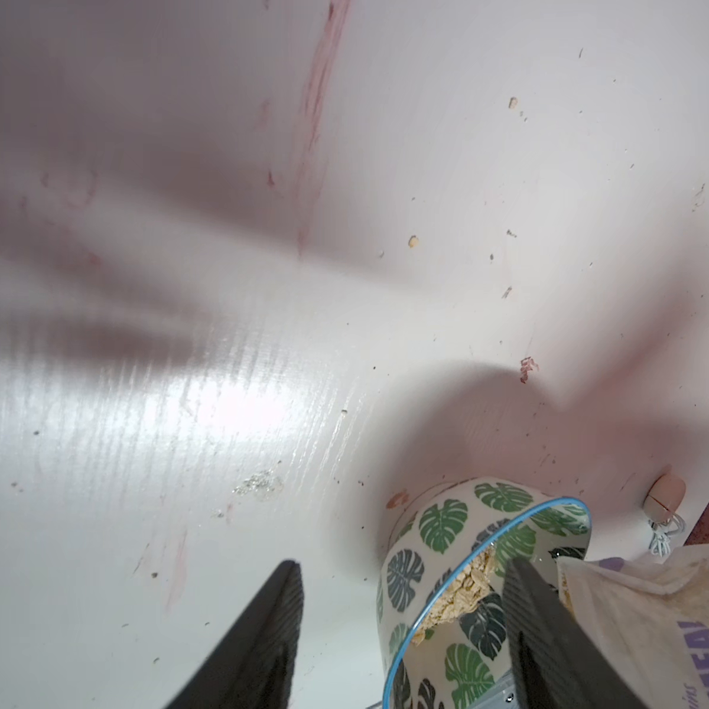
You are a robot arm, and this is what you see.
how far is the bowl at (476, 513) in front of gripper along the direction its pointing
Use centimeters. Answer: 5.3
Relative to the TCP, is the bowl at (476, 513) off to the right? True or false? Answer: true
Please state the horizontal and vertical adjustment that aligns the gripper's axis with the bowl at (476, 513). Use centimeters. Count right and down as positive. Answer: [3.0, 3.8]
